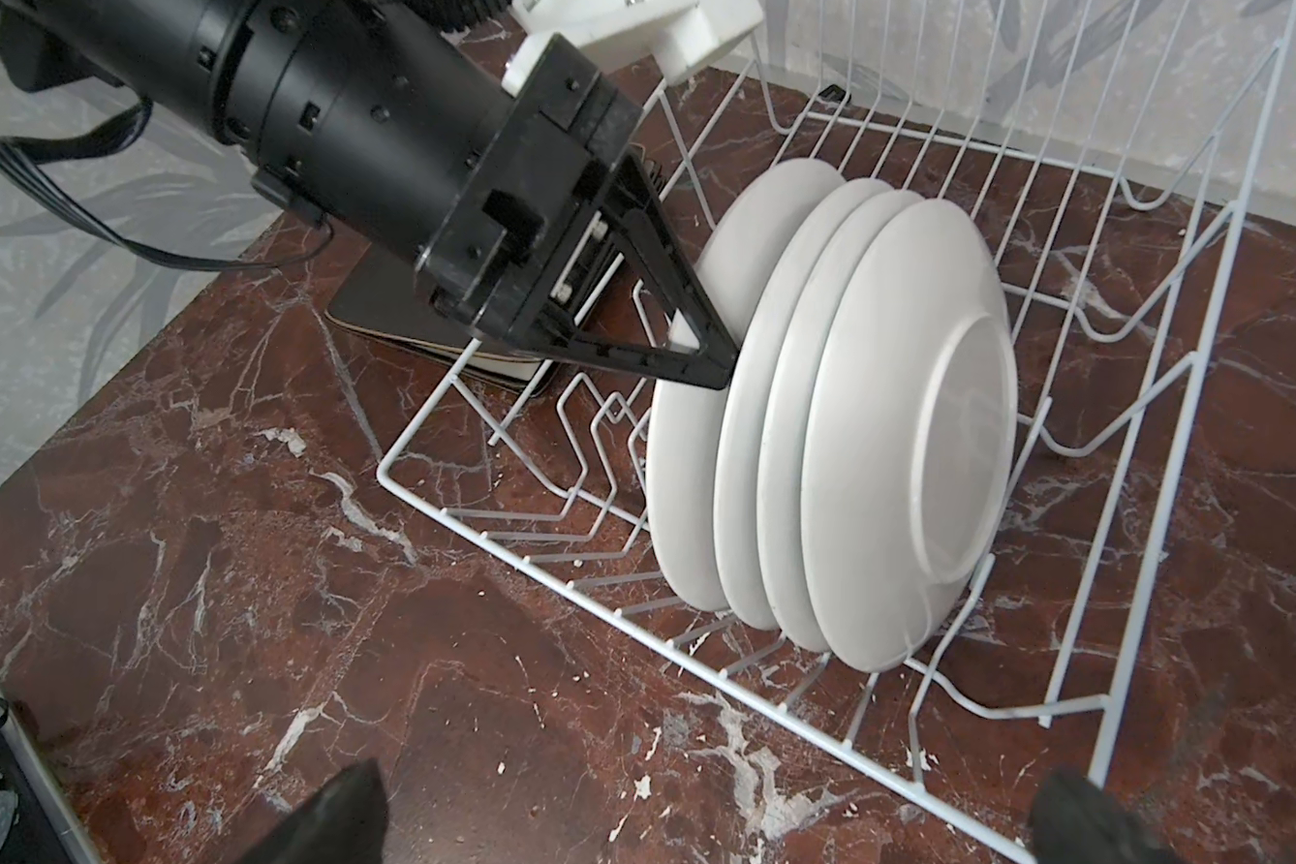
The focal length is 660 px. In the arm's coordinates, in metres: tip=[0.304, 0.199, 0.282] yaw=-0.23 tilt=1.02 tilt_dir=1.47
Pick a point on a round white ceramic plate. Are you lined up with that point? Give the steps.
Round white ceramic plate: at (907, 459)
Spot straight below the gripper: (807, 827)
Offset right in the image ~ 0.055 m
Offset up in the image ~ 0.105 m
Image right, in the arm's axes = (cos(yaw), sin(yaw)) = (cos(-0.23), sin(-0.23)) = (0.974, -0.228)
Image up, in the arm's axes = (-sin(yaw), cos(yaw)) = (0.228, 0.974)
Move = offset right * image right + offset up * image up = 0.055 * (0.974, -0.228) + 0.105 * (0.228, 0.974) = (0.078, 0.090) m
Goal = tip + move = (0.304, 0.199) + (0.078, 0.090) = (0.382, 0.289) m
Length of the move = sqrt(0.078**2 + 0.090**2) = 0.119 m
Lined up (within 0.02 m)? 0.119 >= 0.02, so no
